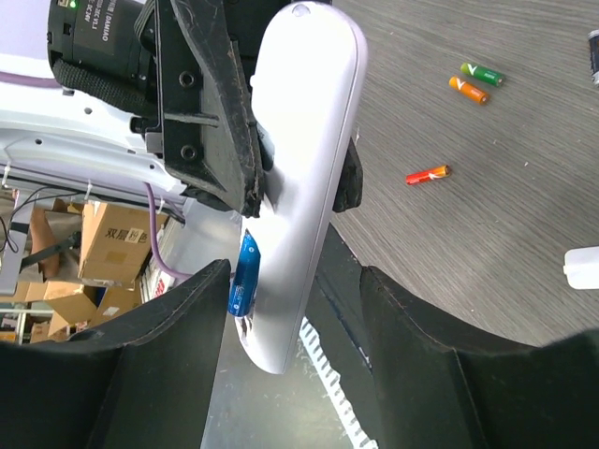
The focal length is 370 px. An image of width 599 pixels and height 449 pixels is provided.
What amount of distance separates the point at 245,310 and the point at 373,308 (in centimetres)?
5.8

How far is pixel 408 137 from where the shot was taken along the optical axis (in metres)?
0.380

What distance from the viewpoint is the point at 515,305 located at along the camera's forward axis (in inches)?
10.77

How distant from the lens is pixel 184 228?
81.4cm

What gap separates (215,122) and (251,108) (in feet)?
0.067

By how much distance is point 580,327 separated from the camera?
24.1 cm

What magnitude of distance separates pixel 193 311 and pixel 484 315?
265 millimetres

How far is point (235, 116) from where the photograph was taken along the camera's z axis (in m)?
0.106

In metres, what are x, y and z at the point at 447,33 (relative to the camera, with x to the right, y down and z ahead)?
(0.147, -0.192, 0.364)

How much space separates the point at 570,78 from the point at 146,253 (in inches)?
36.32

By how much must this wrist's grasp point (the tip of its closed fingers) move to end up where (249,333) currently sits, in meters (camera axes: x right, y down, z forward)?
(-0.019, 0.028, 0.005)

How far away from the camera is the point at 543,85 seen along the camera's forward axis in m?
0.285

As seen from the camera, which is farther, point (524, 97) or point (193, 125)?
point (524, 97)

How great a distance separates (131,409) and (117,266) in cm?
98.6

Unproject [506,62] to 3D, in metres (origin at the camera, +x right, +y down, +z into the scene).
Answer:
(0.177, -0.139, 0.311)

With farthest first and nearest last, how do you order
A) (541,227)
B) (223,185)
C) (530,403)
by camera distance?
(541,227) > (223,185) > (530,403)

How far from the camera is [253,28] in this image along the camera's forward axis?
158 millimetres

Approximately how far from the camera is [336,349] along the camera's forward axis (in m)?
0.402

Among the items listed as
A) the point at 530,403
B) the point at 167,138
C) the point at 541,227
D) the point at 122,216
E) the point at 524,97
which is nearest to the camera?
the point at 530,403

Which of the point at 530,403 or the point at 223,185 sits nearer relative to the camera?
the point at 530,403

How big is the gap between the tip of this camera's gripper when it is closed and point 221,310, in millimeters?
34

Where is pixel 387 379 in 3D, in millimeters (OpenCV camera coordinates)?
(24, 43, 101)

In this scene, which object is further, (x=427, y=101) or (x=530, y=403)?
(x=427, y=101)

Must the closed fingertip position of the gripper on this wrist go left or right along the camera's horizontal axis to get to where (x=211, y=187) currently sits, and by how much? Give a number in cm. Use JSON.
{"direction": "left", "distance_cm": 2.9}

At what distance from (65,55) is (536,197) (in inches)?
12.82

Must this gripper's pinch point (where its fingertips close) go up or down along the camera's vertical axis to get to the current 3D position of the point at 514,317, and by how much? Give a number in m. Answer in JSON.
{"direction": "down", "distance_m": 0.052}

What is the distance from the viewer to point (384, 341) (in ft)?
0.348
